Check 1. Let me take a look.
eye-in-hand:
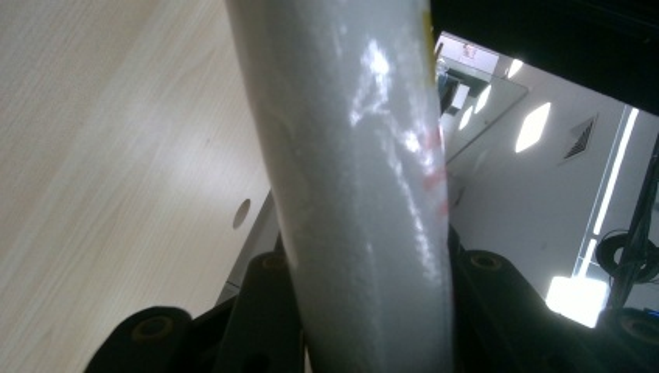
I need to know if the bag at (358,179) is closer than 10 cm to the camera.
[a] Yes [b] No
[a]
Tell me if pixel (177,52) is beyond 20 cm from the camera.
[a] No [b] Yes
[b]
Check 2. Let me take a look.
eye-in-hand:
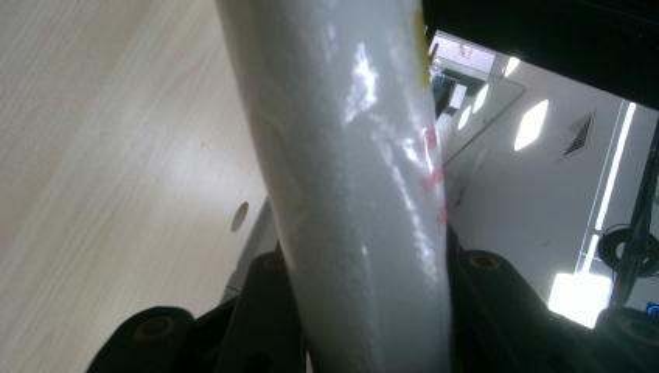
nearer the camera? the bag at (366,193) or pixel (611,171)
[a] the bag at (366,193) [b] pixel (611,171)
[a]
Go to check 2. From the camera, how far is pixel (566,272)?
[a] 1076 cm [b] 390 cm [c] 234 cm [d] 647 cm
[c]
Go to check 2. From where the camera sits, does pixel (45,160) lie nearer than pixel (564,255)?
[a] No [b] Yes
[b]
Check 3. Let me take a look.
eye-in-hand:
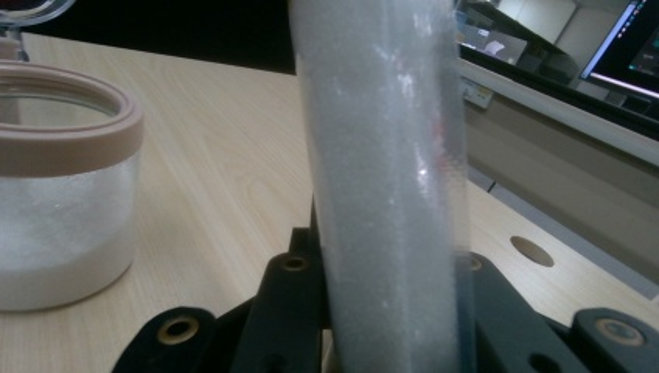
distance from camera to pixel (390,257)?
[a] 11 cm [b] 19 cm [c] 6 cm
[c]
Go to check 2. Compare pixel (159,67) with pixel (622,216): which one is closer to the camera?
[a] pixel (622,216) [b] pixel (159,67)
[b]
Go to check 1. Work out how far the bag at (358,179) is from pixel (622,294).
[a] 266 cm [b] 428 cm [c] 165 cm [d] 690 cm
[c]
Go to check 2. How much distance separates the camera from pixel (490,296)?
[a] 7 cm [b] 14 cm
[a]
